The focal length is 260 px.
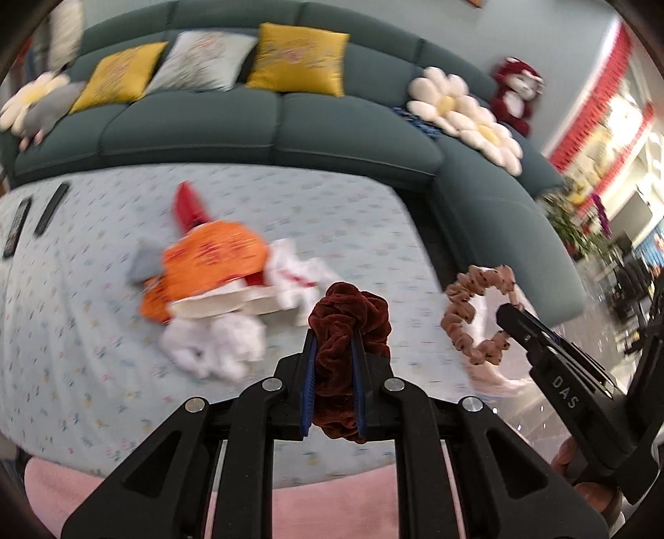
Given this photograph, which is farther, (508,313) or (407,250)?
(407,250)

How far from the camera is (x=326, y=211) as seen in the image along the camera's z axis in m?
0.46

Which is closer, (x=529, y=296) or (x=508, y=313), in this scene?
(x=508, y=313)

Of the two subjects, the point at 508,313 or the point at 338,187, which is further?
the point at 338,187

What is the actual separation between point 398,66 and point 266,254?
143.9 centimetres

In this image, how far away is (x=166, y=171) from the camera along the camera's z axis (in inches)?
16.45

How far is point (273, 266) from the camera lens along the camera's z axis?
0.977ft

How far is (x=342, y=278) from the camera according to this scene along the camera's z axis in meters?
0.38

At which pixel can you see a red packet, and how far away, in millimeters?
(189, 203), 339 millimeters

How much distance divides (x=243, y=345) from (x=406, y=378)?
0.712 ft

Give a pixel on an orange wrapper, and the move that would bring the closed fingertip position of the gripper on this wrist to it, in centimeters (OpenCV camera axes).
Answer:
[212,257], offset (-13.2, -4.8, 12.8)

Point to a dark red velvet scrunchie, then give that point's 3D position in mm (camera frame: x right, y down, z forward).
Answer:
[349, 315], at (8, 22, 120)

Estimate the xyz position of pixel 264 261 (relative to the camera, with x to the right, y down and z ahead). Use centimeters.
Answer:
(-8.3, -1.0, 30.1)

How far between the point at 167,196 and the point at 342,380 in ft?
1.49

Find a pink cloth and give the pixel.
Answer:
(332,502)

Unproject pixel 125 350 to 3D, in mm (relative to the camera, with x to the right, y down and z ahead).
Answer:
(-259, 101, 229)

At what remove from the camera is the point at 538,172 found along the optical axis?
1.11 m

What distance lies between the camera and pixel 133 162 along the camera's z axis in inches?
25.46

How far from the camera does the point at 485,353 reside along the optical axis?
15.3 centimetres

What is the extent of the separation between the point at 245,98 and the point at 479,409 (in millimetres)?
1077

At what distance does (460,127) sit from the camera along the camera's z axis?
3.700 ft
